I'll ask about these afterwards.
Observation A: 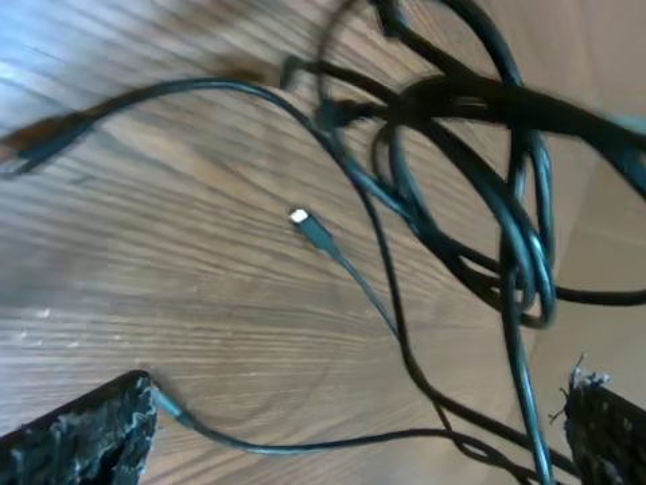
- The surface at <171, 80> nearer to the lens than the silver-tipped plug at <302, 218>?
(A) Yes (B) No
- A
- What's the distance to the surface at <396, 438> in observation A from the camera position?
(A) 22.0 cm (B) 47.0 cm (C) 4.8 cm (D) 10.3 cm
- B
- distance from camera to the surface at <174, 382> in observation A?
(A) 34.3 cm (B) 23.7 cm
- B
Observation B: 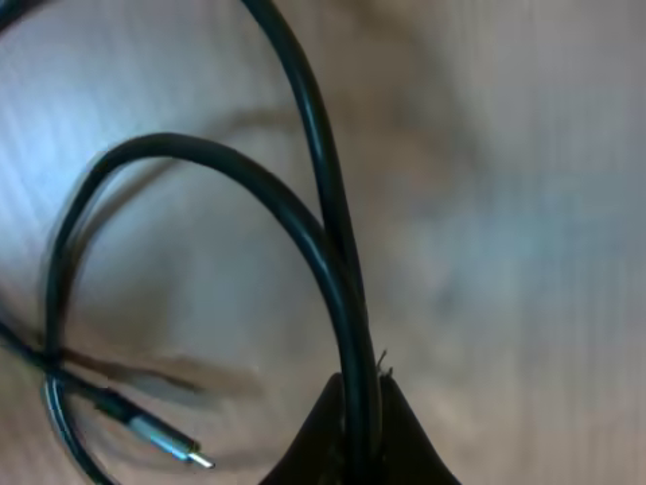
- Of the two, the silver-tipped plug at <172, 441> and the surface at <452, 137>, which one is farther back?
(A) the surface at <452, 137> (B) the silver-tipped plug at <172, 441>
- B
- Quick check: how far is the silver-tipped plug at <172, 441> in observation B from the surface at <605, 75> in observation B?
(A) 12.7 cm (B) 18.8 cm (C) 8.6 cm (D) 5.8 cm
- B
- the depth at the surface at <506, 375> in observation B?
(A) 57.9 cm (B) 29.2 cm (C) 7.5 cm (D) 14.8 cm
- D
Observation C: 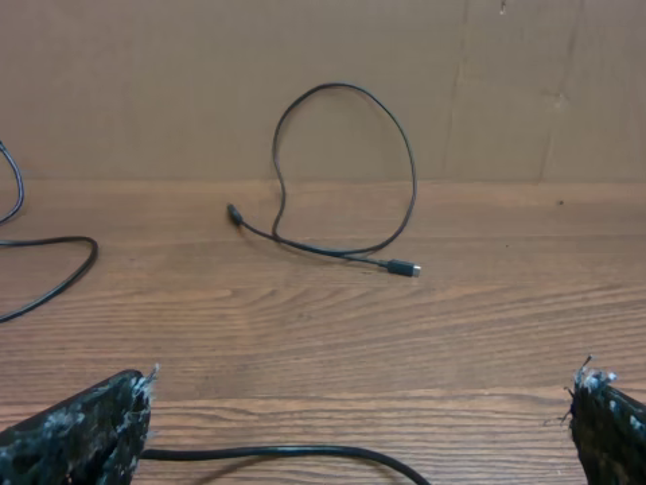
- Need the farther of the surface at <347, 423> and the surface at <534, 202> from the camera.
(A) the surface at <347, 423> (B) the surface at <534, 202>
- B
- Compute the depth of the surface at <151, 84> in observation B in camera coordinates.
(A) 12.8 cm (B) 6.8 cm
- A
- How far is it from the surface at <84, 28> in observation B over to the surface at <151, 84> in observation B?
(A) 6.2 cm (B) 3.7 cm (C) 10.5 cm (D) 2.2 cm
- D
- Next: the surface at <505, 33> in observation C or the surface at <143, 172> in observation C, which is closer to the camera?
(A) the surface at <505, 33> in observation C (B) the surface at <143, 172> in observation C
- A
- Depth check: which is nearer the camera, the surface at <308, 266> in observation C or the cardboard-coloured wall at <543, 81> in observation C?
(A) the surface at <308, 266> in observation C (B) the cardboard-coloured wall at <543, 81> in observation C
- A
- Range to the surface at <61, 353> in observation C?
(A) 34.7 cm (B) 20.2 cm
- A
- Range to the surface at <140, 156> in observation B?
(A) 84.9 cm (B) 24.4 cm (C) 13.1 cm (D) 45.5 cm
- C
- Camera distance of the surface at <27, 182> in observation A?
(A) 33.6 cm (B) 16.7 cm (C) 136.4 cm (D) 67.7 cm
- B
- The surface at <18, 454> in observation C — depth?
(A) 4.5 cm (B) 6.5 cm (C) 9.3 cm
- B
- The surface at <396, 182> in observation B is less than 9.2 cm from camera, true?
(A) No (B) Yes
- A
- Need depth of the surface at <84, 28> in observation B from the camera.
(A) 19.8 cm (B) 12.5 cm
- B
